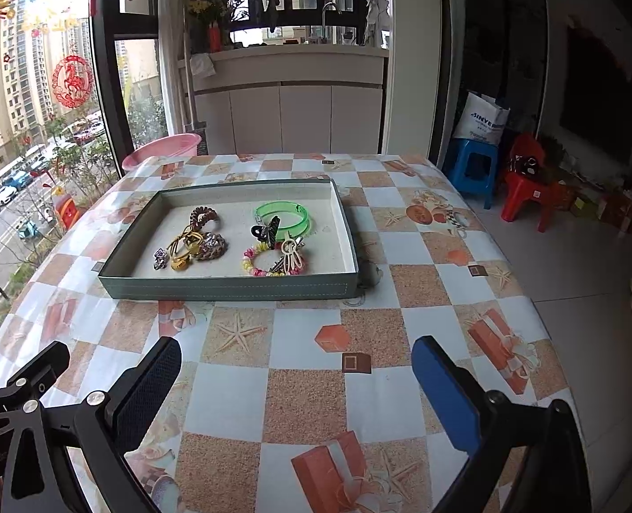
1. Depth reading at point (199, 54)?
1.11 m
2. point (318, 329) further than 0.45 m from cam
no
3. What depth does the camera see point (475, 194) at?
1.73 m
